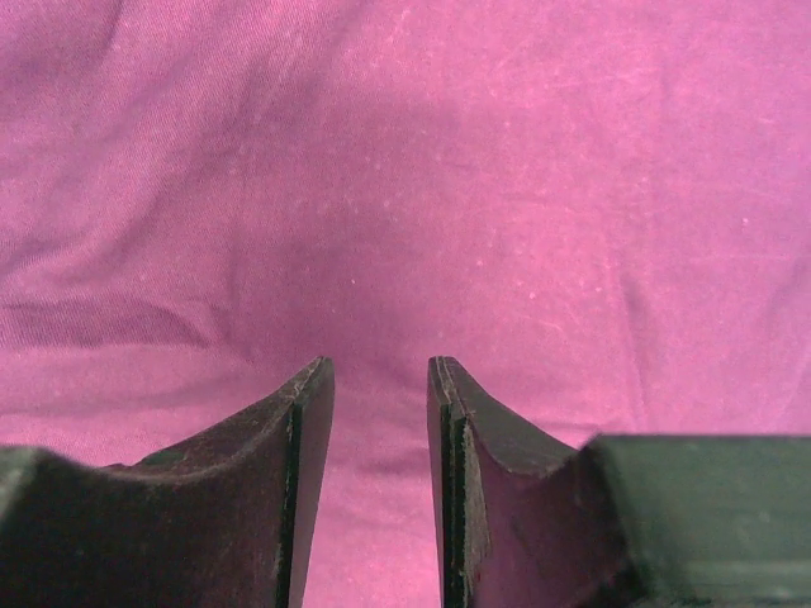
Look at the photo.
From fingertips to the cloth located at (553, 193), what's the distance? I need it in m. roughly 0.094m
